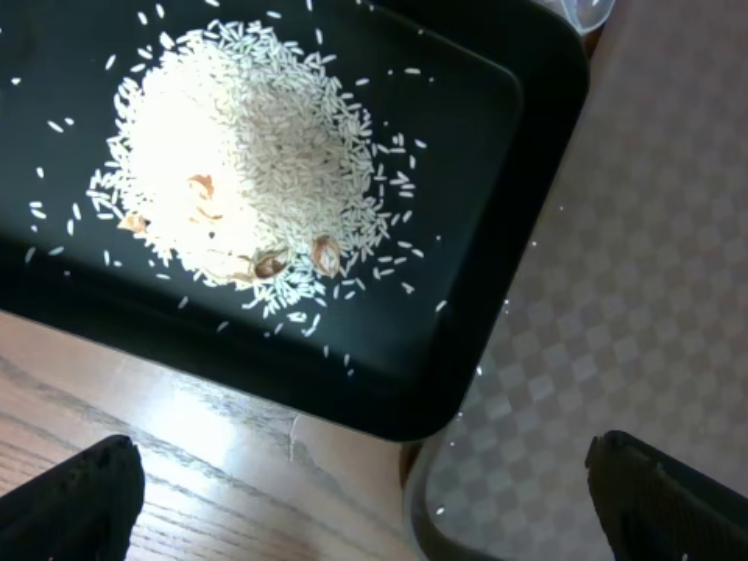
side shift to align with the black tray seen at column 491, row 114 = 6.2 centimeters right.
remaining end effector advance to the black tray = 18.2 centimeters.
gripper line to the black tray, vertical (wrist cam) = 3.8 centimeters up.
